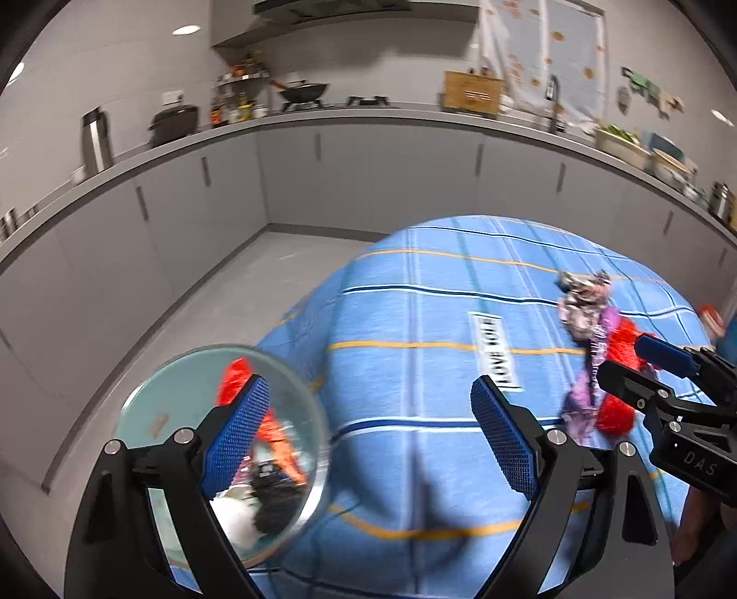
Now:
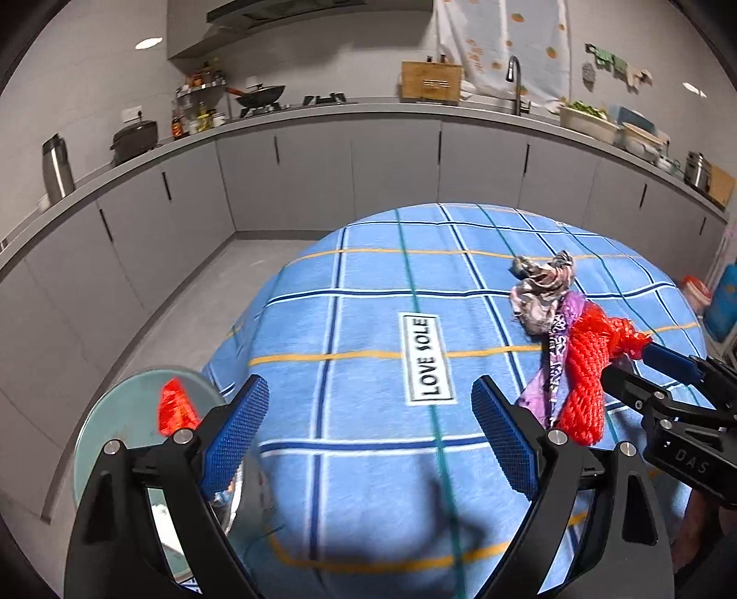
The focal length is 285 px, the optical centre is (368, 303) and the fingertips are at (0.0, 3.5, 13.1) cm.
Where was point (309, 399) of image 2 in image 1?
[398, 381]
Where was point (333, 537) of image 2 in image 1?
[432, 504]
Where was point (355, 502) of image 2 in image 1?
[450, 472]
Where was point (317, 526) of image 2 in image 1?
[415, 495]
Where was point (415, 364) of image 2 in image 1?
[487, 356]
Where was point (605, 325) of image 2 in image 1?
[636, 337]
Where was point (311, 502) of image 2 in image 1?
[408, 473]
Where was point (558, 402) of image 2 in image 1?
[600, 397]
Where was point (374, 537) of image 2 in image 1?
[467, 502]
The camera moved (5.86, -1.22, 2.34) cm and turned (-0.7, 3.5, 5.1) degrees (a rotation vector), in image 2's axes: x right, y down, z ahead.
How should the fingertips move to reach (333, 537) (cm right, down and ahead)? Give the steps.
Match in image 1: (432, 504)
Lens distortion: too large to triangulate
Depth ~ 11.6 cm
Right of the camera ~ -1.9 cm
Down from the camera ~ 12.8 cm
Offset = (right, down, depth) - fingertips = (-1.9, 12.8, 11.6) - (0.0, 3.5, 13.1) = (-1.9, 9.3, -1.5) cm
Is that point where the fingertips would close? no
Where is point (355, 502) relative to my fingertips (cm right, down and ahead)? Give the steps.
Match in image 1: (450, 472)
Lens distortion: too large to triangulate
Depth ~ 13.4 cm
Right of the camera ~ -0.7 cm
Down from the camera ~ 11.4 cm
Offset = (right, down, depth) - fingertips = (-0.7, 11.4, 13.4) - (0.0, 3.5, 13.1) = (-0.7, 7.9, 0.3) cm
Is that point where the fingertips would close? no
